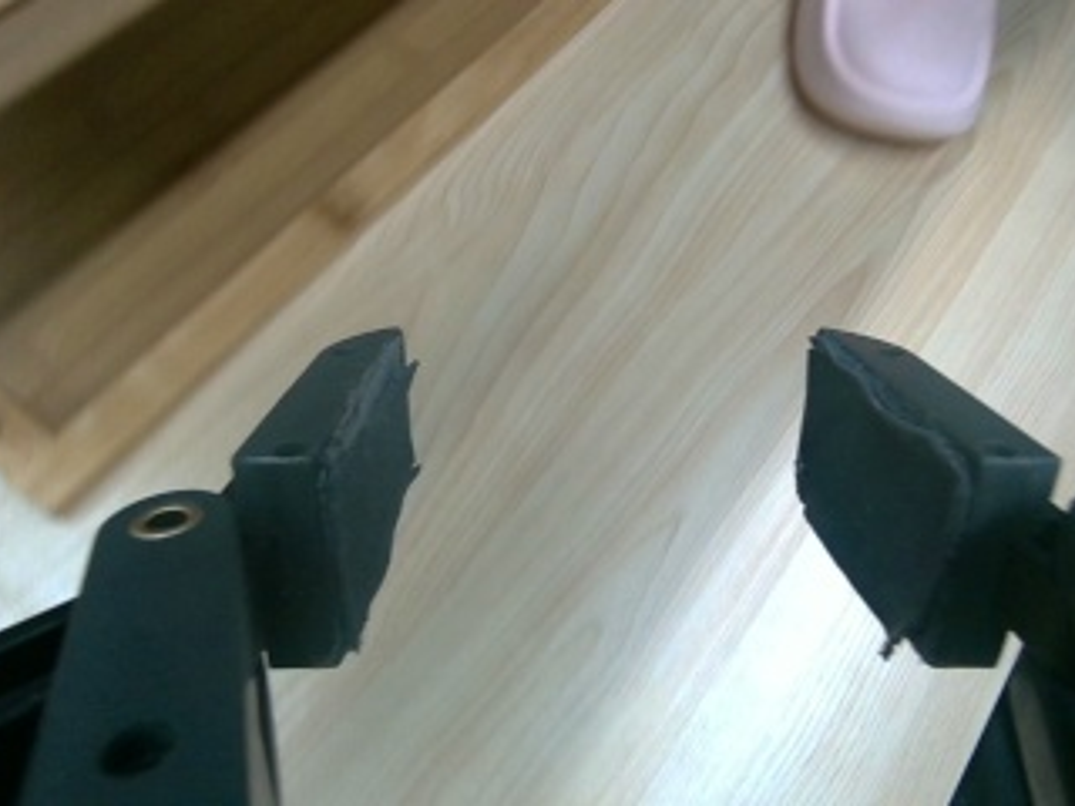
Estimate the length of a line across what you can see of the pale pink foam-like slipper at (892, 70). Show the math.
Physical span ≈ 8.7 cm
Edges: (794, 70), (989, 70)
Span in pixels = 989 − 794 = 195 px
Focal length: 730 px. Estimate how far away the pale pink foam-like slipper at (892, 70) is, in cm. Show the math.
Depth = focal length × physical span / span in pixels = 730 × 8.7 / 195 = 32.6 cm
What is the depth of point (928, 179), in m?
0.340
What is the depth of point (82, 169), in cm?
30.5
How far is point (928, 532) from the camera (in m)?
0.079
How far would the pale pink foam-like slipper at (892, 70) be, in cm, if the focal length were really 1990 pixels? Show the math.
Depth = focal length × physical span / span in pixels = 1990 × 8.7 / 195 = 88.8 cm
